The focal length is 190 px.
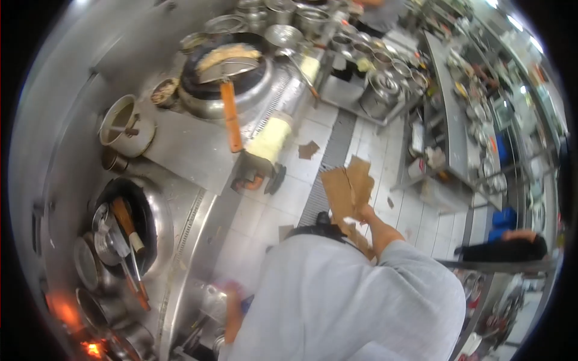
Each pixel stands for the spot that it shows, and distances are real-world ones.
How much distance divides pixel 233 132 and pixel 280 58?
765mm

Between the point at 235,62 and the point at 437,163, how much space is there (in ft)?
4.77

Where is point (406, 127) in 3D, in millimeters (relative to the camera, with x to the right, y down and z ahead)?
(1256, -589, 1681)

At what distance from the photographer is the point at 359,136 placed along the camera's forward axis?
173.8 centimetres

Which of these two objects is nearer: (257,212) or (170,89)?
(170,89)

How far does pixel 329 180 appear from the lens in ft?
5.30

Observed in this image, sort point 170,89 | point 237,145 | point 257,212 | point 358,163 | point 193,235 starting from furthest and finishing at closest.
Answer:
point 358,163 → point 257,212 → point 170,89 → point 193,235 → point 237,145

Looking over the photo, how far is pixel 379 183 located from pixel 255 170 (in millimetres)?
1173

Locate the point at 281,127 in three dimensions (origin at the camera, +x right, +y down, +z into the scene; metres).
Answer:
(-0.045, -0.238, 0.799)

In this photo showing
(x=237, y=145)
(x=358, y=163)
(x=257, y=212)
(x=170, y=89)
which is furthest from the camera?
(x=358, y=163)

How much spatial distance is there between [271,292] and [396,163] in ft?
6.12

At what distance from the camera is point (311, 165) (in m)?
1.64

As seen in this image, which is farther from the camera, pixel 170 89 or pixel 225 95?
pixel 170 89

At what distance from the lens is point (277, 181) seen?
1236mm

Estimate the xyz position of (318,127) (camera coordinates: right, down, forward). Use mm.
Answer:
(261, -514, 1738)

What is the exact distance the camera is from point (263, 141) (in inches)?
30.36

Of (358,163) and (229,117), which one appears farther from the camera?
(358,163)

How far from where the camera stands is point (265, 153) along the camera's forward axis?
2.511 ft

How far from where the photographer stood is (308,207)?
5.088 feet

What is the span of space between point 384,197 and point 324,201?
61.7 cm

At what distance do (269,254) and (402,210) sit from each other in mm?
1619

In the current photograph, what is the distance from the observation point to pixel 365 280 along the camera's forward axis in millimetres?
219

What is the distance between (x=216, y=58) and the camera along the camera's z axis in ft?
2.43
